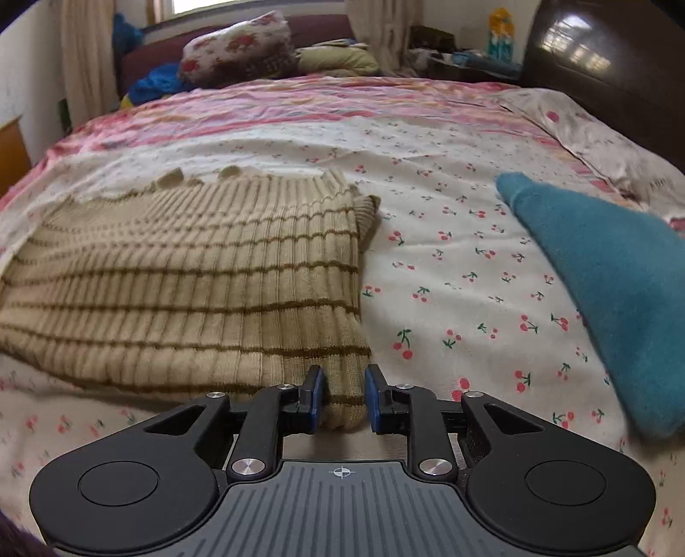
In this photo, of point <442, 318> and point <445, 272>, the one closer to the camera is point <442, 318>.
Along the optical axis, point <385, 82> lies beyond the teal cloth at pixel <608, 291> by 60.5 cm.
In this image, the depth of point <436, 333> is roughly 18.7 cm.
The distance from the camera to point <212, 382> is 15.5 cm.
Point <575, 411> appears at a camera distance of 15.7 cm.
